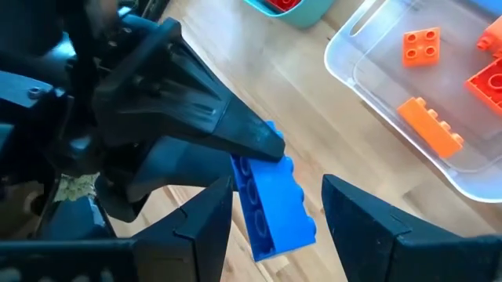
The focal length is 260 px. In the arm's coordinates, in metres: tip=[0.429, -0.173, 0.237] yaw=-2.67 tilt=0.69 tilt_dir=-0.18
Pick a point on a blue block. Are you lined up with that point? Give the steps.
Blue block: pixel (279, 224)
Going straight down, the gripper lands at: (373, 164)
Gap right in the image ~ -0.006 m
Gap up in the image ~ -0.021 m
Image right, in the arm's axes = (cos(yaw), sin(yaw)) = (cos(-2.67), sin(-2.67)) = (-0.891, -0.454)
Image up, in the arm's axes = (-sin(yaw), cos(yaw)) = (0.454, -0.891)
Move = gap right * image right + gap up * image up = -0.006 * (-0.891, -0.454) + (-0.021) * (0.454, -0.891) = (-0.004, 0.021) m
Target = tip + move = (0.429, -0.173) + (-0.004, 0.021) = (0.425, -0.152) m
Length of the move = sqrt((-0.004)**2 + 0.021**2) = 0.021 m
Lined up (within 0.02 m)? 0.021 >= 0.02, so no
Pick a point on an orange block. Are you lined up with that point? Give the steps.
Orange block: pixel (445, 142)
Going straight down, the gripper lands at: (373, 164)
Gap right in the image ~ 0.070 m
Gap up in the image ~ 0.025 m
Image right, in the arm's axes = (cos(yaw), sin(yaw)) = (cos(-2.67), sin(-2.67)) = (-0.891, -0.454)
Image up, in the arm's axes = (-sin(yaw), cos(yaw)) = (0.454, -0.891)
Move = gap right * image right + gap up * image up = 0.070 * (-0.891, -0.454) + 0.025 * (0.454, -0.891) = (-0.051, -0.054) m
Target = tip + move = (0.429, -0.173) + (-0.051, -0.054) = (0.378, -0.227) m
Length of the move = sqrt((-0.051)**2 + (-0.054)**2) = 0.074 m
Lined up (within 0.02 m)? 0.074 >= 0.02, so no
